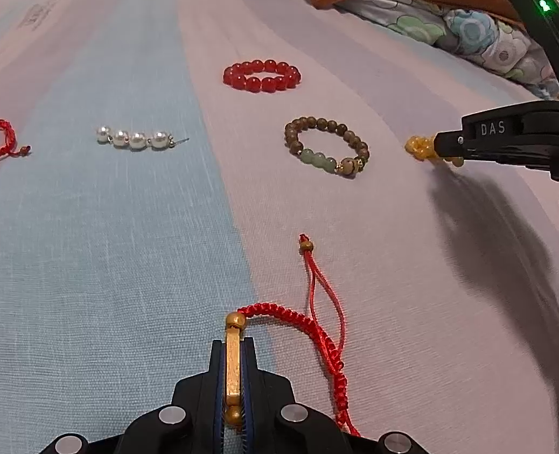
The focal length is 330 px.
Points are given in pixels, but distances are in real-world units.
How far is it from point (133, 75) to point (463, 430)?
37.5 centimetres

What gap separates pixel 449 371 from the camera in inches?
5.09

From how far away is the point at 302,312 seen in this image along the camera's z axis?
0.14m

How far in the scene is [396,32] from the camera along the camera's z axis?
699 mm

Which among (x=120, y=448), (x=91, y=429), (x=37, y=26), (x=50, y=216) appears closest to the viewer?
(x=120, y=448)

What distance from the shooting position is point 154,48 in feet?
1.18

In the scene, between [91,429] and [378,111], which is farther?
[378,111]

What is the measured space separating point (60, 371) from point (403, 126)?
30.2 centimetres

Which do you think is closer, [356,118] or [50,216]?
[50,216]

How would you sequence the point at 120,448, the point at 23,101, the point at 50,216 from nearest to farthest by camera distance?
the point at 120,448 < the point at 50,216 < the point at 23,101

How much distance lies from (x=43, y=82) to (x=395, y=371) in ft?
1.36

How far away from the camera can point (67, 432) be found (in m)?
0.09

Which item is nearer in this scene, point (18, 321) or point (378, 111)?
point (18, 321)

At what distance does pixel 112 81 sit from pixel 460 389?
359 mm

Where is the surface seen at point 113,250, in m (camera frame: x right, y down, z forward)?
(-0.077, 0.010, 0.141)

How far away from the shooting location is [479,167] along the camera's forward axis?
0.26 metres

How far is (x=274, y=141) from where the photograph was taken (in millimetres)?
216

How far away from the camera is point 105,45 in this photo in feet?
1.23

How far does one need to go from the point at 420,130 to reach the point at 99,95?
0.29 meters

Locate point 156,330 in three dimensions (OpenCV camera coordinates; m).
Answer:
(-0.049, 0.041, 0.121)

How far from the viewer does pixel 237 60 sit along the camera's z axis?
13.24 inches

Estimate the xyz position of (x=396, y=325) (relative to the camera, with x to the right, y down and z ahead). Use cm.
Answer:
(5.5, 4.3, 14.1)

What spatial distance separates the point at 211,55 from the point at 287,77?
0.375 feet
